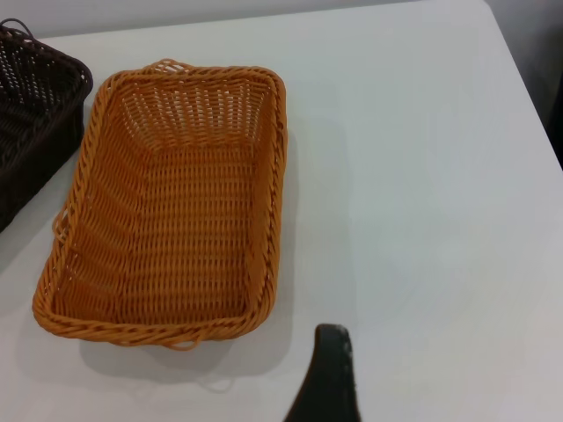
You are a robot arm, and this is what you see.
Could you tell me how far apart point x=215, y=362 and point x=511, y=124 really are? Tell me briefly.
Point x=215, y=362 and point x=511, y=124 are 409 millimetres apart.
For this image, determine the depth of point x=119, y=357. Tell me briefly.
The distance from the camera to point x=119, y=357 is 489 millimetres.
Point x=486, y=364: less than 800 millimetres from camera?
yes
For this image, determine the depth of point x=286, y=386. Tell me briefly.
The photo places point x=286, y=386 at a depth of 463 millimetres.
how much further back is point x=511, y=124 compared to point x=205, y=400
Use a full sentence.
Taking point x=205, y=400 as the reference, point x=511, y=124 is farther away by 135 millimetres.
